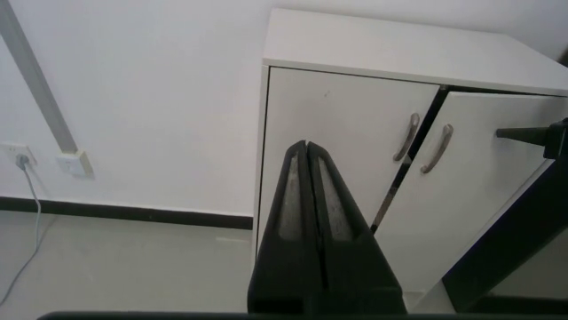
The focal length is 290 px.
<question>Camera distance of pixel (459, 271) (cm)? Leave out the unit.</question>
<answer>85.6</answer>
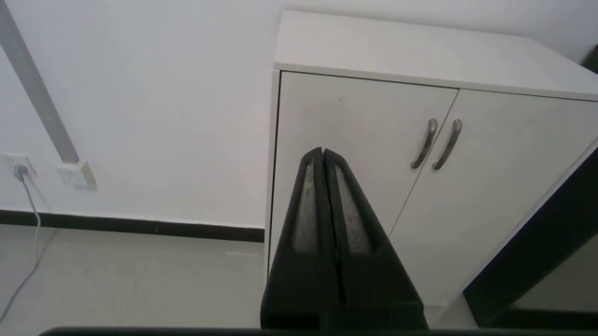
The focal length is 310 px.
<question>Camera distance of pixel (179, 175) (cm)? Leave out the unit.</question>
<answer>83.0</answer>
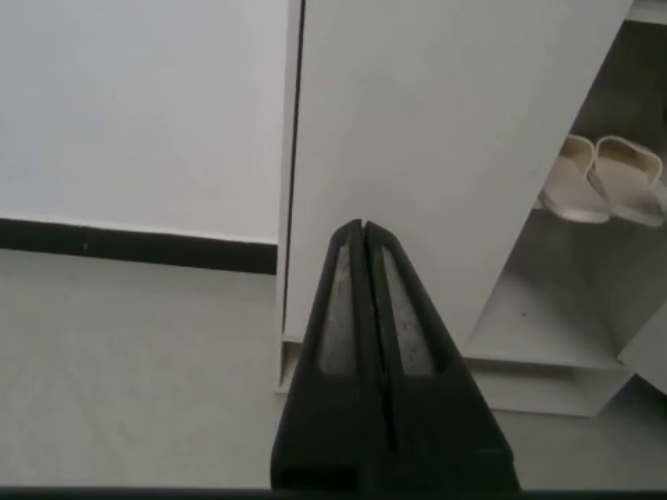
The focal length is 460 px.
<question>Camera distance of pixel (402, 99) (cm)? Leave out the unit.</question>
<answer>35.9</answer>
